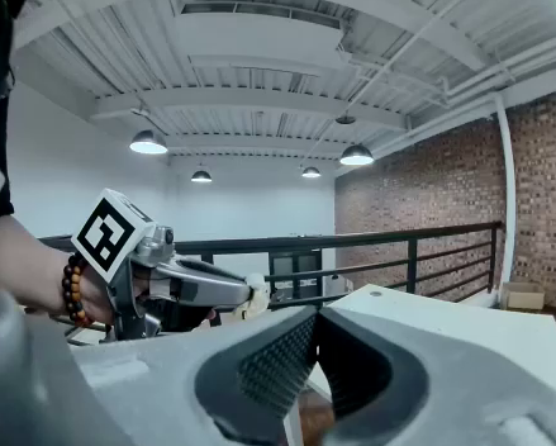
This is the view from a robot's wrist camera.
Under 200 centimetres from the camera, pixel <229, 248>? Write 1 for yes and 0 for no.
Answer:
1
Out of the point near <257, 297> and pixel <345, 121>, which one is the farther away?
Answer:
Pixel <345, 121>.
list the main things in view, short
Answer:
Gripper jaws, second gripper with marker cube, arm with bracelet, white tabletop, railing, hanging lamps, brick wall, cardboard box
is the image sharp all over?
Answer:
No, it looks soft and a bit smeared in places, especially on the gripper body up close.
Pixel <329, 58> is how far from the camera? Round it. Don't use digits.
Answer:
One hundred fifty-seven centimetres.
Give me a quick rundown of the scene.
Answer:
A wide-angle view from a gripper, with its dark textured jaws in the foreground, in a room with a white beamed ceiling, pendant lamps, a brick wall and a dark railing. On the left, an arm with a beaded bracelet is at a second handheld gripper that carries a black-and-white marker cube. A white tabletop sits on the right.
